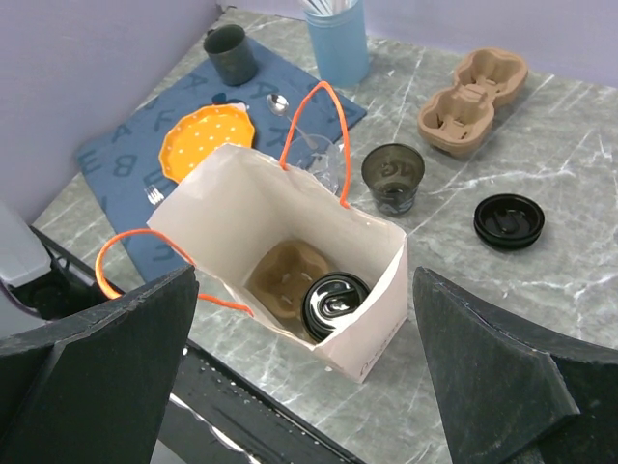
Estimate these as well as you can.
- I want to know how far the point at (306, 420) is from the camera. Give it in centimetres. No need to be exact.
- 50 centimetres.
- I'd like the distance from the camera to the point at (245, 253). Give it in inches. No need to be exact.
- 21 inches.
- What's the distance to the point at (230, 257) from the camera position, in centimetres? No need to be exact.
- 49 centimetres.
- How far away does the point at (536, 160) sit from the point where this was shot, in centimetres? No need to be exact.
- 60 centimetres.
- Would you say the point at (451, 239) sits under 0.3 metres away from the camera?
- No.
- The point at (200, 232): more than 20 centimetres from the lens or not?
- Yes.
